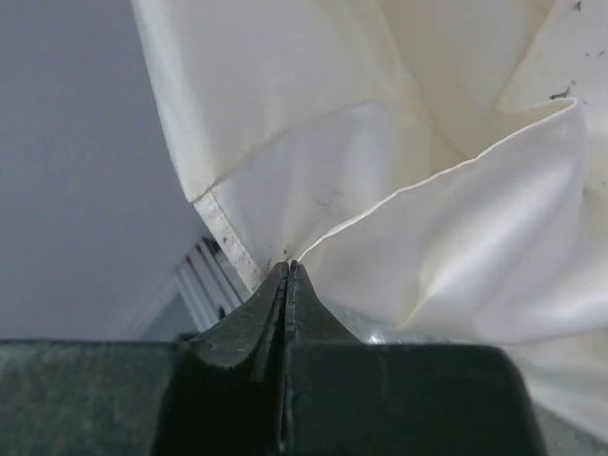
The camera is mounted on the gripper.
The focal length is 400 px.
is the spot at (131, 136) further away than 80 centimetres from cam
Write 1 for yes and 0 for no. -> 0
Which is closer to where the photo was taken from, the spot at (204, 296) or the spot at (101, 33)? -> Going with the spot at (101, 33).
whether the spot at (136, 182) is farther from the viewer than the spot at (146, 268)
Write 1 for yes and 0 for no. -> 0
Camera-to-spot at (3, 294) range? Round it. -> 56 centimetres or so.
